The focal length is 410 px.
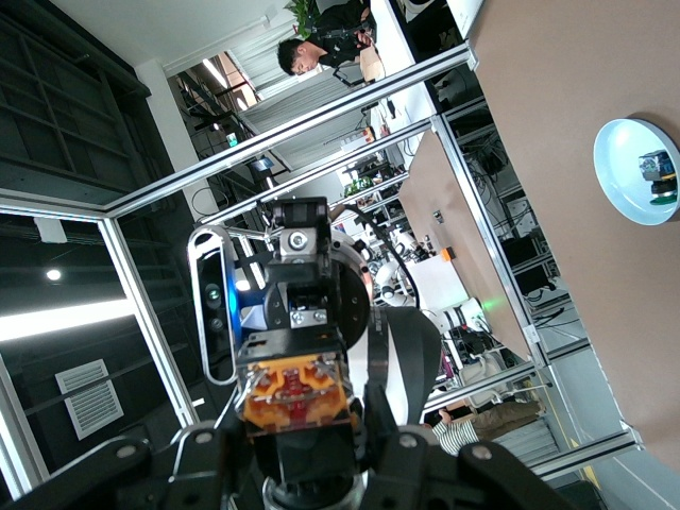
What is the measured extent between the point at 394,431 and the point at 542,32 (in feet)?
2.960

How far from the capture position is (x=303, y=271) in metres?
0.215

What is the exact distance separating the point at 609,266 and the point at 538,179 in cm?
28.1

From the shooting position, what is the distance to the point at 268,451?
12.8cm

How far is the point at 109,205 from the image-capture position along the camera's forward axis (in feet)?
4.068

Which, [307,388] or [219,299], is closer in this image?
[307,388]

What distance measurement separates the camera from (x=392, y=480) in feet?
0.305

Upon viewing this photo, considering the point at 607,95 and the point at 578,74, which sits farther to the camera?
the point at 578,74

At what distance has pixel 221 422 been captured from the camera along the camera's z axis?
0.129 metres

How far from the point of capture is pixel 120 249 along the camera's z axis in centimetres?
122.0

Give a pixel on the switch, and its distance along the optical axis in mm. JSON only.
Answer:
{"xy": [295, 396], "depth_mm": 124}

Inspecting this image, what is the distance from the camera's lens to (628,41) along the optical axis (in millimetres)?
598

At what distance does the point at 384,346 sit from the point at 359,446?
0.225 m

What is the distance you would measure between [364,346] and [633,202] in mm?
637

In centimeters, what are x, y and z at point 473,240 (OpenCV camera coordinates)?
(63.6, -7.8, 200.1)

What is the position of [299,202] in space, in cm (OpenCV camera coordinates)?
(-2.3, -2.9, 22.2)

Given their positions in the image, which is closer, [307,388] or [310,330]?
[307,388]

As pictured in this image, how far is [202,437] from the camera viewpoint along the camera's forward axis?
0.116 m
